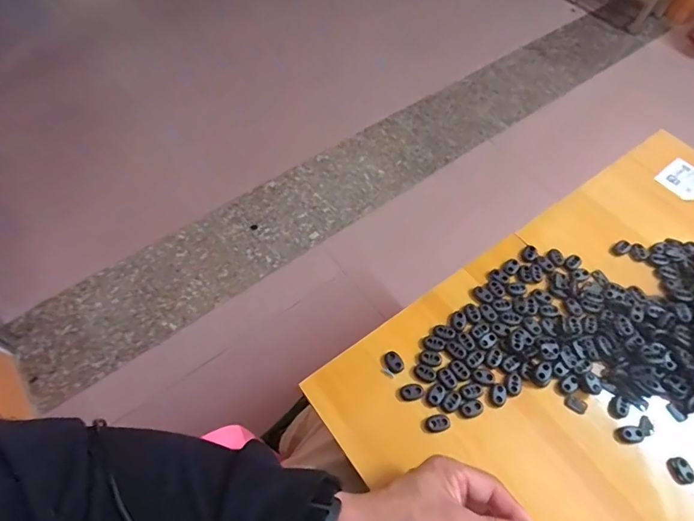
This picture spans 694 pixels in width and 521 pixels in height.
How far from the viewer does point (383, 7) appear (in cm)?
129.1

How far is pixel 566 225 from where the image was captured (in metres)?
0.51

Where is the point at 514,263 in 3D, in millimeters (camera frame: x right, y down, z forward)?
(186, 4, 487)

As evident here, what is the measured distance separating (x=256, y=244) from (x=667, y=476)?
2.879 ft

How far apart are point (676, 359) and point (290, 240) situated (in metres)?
0.83

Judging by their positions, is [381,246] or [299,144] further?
[299,144]

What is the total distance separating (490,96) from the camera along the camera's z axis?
1.37m

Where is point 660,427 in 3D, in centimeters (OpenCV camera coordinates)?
(29.0, 15.5, 40.5)

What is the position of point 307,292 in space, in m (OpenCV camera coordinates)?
(-0.091, 0.073, 1.012)

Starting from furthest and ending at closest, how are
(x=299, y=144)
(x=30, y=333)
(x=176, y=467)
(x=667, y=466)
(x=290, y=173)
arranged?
(x=299, y=144)
(x=290, y=173)
(x=30, y=333)
(x=667, y=466)
(x=176, y=467)

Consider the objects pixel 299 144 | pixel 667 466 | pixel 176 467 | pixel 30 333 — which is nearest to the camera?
pixel 176 467

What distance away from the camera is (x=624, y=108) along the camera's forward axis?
1.42m

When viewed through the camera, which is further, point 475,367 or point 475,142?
point 475,142

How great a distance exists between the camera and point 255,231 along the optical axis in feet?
3.57

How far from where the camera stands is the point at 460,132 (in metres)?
1.26

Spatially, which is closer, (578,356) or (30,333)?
(578,356)

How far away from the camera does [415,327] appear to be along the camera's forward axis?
1.459 ft

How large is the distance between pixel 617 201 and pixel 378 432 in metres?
0.40

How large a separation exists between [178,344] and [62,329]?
261mm

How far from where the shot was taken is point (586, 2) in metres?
1.74

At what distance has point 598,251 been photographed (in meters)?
0.50

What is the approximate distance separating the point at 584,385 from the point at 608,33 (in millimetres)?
1580

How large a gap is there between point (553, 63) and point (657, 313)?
4.124 ft
